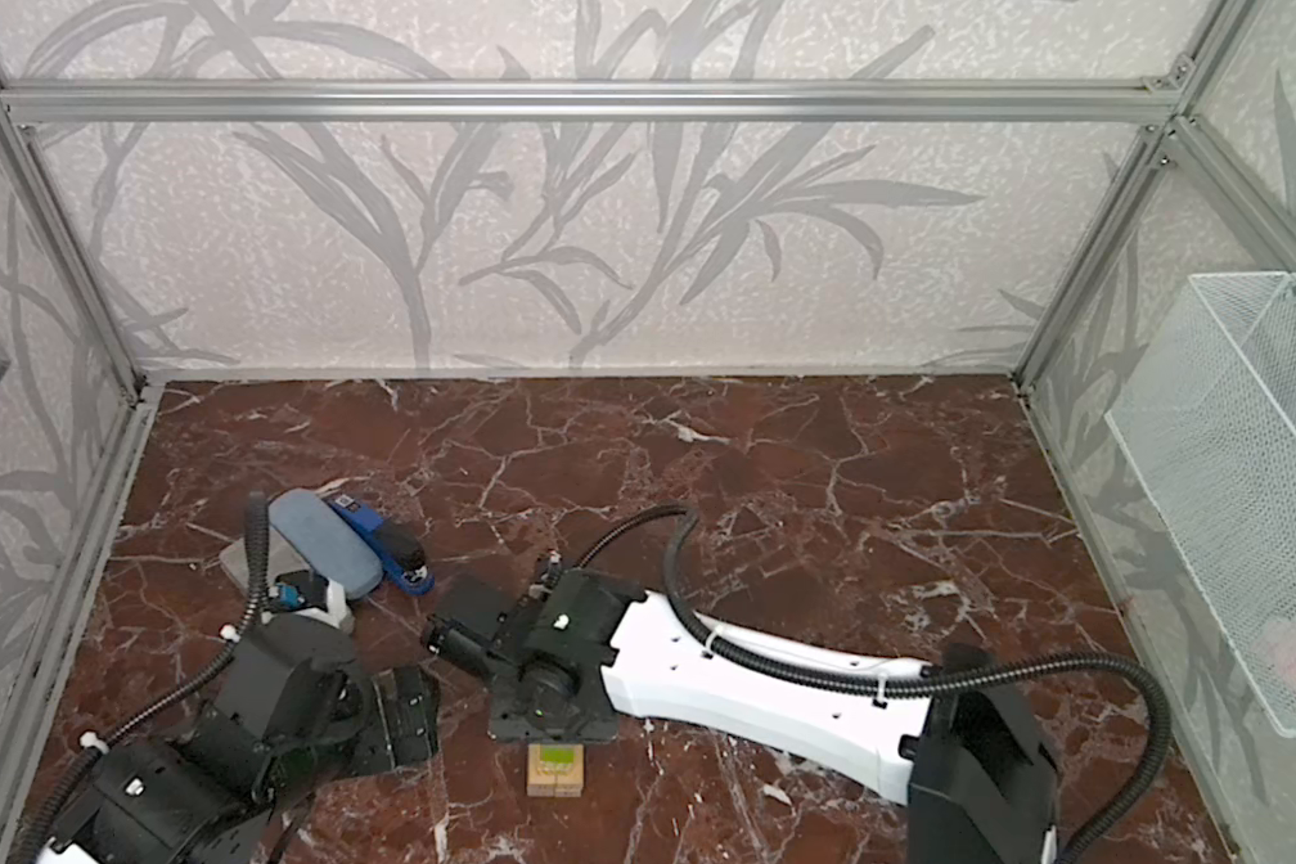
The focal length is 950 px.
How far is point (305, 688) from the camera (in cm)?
54.9
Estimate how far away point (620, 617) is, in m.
0.58
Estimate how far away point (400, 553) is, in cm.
101.0
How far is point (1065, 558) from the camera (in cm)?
107.1
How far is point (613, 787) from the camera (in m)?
0.90
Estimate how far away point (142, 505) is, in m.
1.12
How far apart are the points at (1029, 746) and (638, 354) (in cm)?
81.9
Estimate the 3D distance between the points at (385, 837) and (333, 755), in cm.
28.7
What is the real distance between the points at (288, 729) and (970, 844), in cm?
37.3
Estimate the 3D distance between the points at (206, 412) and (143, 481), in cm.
12.4
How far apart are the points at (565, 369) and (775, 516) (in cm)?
35.3
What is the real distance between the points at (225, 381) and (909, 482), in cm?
87.1
